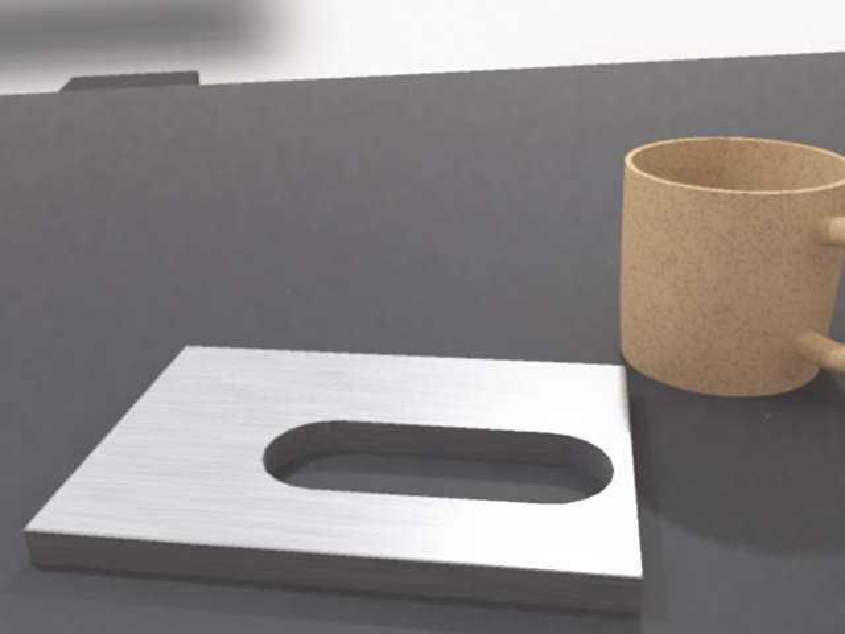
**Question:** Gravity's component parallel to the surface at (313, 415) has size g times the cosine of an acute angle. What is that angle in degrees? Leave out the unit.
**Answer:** 89

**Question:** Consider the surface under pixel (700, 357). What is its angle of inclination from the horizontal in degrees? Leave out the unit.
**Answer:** 86

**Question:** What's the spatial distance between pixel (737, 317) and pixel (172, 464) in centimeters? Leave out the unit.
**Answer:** 19

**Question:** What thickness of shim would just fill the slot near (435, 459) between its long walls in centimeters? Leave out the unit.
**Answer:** 4

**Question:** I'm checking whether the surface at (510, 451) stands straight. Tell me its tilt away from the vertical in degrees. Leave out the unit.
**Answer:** 0

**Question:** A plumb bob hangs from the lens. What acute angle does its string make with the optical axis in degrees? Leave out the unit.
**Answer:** 67

